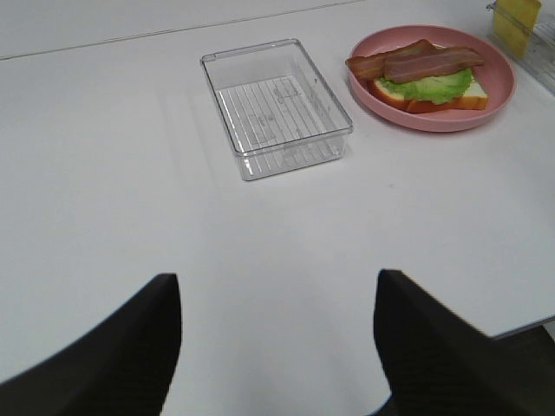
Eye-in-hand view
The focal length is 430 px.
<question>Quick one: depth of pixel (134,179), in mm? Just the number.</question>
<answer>478</answer>
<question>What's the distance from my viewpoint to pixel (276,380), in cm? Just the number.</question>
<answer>33.9</answer>
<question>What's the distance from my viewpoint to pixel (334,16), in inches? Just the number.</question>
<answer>27.8</answer>
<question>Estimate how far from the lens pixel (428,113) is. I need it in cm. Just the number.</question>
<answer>53.5</answer>
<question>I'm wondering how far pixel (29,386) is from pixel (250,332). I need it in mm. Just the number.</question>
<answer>311</answer>
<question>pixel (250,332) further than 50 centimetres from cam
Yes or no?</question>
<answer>No</answer>
